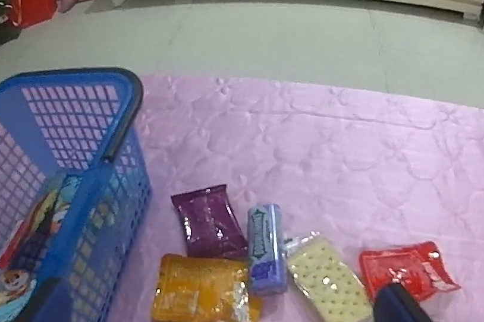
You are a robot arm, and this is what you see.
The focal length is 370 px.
### After swapping the positions of the blue-grey wrapped roll @ (266, 251) and the red packet @ (408, 269) in an editor, which side of the blue-grey wrapped roll @ (266, 251) is the red packet @ (408, 269) on, right or left?
left

### When the red packet @ (408, 269) and the purple foil pouch @ (209, 221) are slid together sideways, which edge of the red packet @ (408, 269) makes contact, right or left?
left

